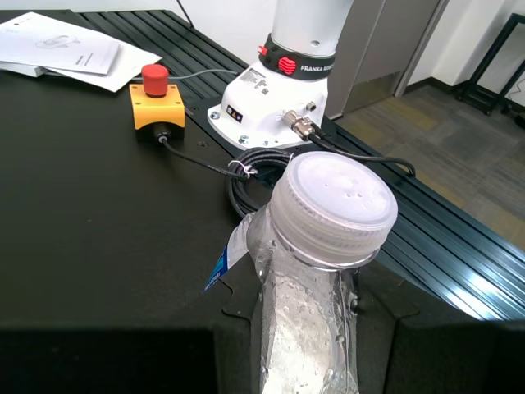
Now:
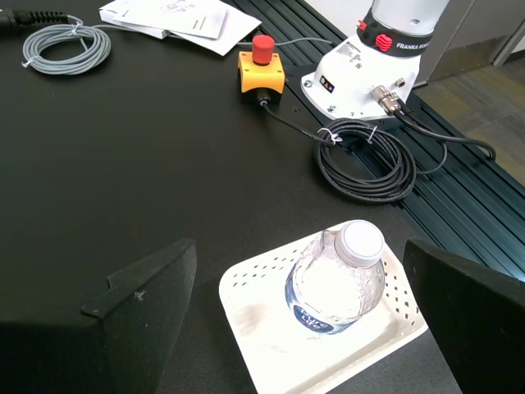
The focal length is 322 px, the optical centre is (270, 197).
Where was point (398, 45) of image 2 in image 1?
[302, 68]
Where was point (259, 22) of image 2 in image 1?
[159, 58]
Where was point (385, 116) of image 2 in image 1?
[302, 142]
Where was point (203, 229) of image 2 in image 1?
[81, 307]
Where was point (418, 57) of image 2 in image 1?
[325, 80]
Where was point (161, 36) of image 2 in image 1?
[34, 74]
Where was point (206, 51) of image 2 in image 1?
[94, 88]
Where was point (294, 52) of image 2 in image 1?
[199, 85]
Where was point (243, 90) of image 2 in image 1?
[137, 127]
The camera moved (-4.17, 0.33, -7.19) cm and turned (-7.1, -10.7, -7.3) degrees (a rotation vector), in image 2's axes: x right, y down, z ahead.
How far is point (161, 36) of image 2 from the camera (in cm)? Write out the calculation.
In image 1: (34, 74)
Lens distortion: small
With the camera's turn undone = (34, 74) rotated by (7.1, 10.7, 7.3) degrees = (124, 17)
Shift in x = 124 - 161 = -37 px
Pixels from centre = 124 - 270 = -146 px
Depth = (focal length * move right - pixels from centre * move ahead) / shift = (322 * (-4.17) - (-146) * (-7.19)) / (-37) = (-1342.74 - 1049.74) / (-37) = -2392.48 / (-37) = 64.7 cm
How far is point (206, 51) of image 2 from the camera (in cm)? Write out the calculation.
In image 1: (94, 88)
Lens distortion: small
With the camera's turn undone = (94, 88) rotated by (7.1, 10.7, 7.3) degrees = (175, 34)
Shift in x = 175 - 206 = -31 px
Pixels from centre = 175 - 270 = -95 px
Depth = (focal length * move right - pixels from centre * move ahead) / shift = (322 * (-4.17) - (-95) * (-7.19)) / (-31) = (-1342.74 - 683.05) / (-31) = -2025.79 / (-31) = 65.3 cm
